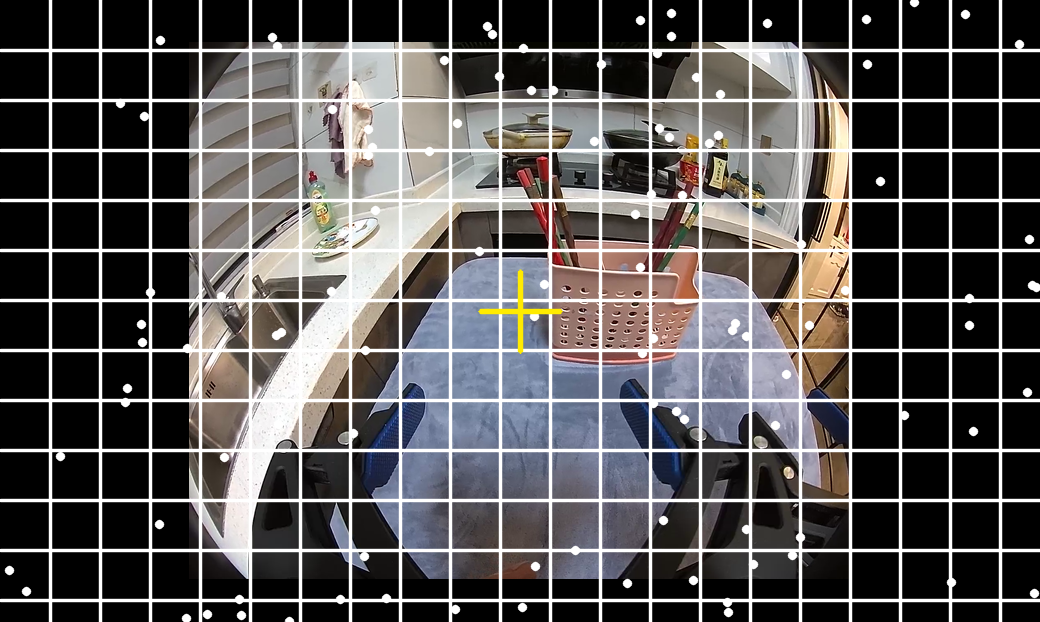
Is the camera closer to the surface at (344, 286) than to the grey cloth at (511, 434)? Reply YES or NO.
NO
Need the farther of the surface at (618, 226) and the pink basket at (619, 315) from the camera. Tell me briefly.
That's the surface at (618, 226).
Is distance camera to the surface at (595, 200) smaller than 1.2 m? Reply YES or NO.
YES
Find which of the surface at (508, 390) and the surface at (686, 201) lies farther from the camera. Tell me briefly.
The surface at (508, 390) is more distant.
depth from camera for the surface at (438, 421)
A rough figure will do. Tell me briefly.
The surface at (438, 421) sits about 0.28 m away.
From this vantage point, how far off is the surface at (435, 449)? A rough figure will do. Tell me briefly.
Maybe 0.25 m.
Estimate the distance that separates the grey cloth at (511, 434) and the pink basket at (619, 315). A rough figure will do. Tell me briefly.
About 0.18 m, straight-line.
